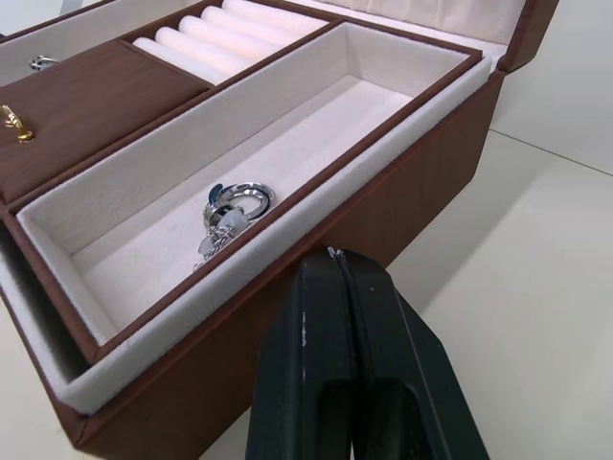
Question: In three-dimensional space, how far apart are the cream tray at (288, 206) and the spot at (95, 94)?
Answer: Approximately 0.104m.

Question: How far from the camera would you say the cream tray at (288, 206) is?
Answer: Approximately 0.092m.

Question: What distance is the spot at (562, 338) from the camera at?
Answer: Approximately 0.125m.

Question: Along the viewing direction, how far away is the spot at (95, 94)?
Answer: Approximately 0.143m.

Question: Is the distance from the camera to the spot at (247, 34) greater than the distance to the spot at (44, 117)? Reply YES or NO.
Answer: YES.

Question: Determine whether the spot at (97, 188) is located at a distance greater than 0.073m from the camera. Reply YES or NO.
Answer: YES.

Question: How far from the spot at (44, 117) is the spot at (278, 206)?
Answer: Approximately 0.105m.

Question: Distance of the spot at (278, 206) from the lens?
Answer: Approximately 0.093m.

